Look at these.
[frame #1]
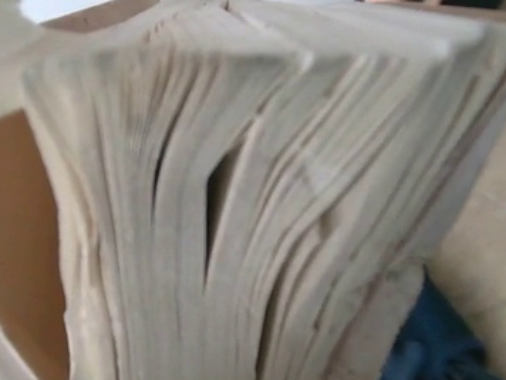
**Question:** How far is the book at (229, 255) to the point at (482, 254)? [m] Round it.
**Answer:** 0.36 metres

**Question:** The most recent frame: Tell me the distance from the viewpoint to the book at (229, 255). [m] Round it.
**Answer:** 0.05 metres

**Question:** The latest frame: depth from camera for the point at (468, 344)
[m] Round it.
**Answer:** 0.34 metres

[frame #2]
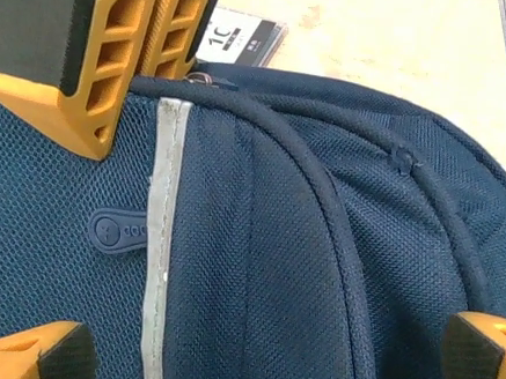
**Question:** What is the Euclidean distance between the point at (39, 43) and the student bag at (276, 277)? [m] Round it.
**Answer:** 0.08 metres

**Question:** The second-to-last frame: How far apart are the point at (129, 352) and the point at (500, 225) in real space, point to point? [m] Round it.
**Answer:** 0.36 metres

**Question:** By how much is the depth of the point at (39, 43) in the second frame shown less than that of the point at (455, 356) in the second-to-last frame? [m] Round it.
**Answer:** 0.23 metres

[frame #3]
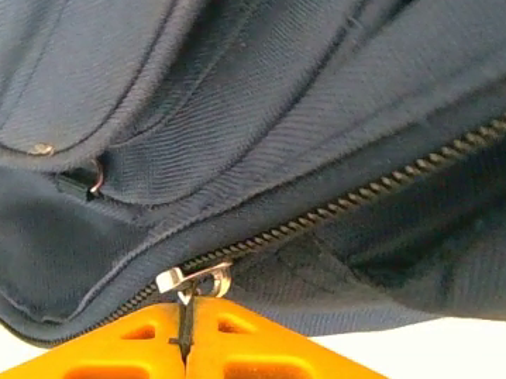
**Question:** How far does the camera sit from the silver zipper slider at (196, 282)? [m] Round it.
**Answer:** 0.11 metres

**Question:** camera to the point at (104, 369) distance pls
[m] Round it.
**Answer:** 0.07 metres

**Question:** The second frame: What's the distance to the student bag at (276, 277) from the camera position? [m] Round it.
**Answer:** 0.11 metres

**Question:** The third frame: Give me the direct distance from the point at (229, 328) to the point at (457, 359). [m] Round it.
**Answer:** 0.11 metres

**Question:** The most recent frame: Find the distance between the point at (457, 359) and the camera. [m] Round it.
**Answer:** 0.17 metres

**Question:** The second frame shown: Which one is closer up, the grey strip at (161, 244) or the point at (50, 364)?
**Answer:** The point at (50, 364)

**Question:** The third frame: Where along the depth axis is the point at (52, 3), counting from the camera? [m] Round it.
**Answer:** 0.10 metres

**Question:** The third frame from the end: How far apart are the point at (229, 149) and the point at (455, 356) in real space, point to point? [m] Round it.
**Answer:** 0.32 metres

